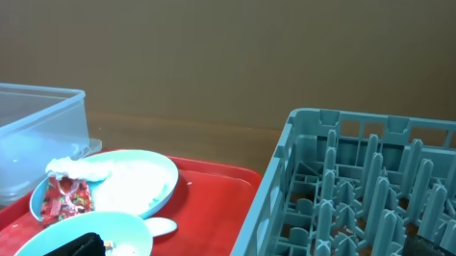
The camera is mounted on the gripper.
Query: In the camera image, which way does the gripper travel when it goes straight from the small red snack wrapper at column 68, row 202 over to the white plastic spoon at column 161, row 225: left or right?
(A) left
(B) right
Result: B
Query: With only rightward moves allowed in the camera's view, which of the white plastic spoon at column 161, row 225 or the small red snack wrapper at column 68, row 202 should be moved to close the gap between them?
(A) the white plastic spoon
(B) the small red snack wrapper
Result: B
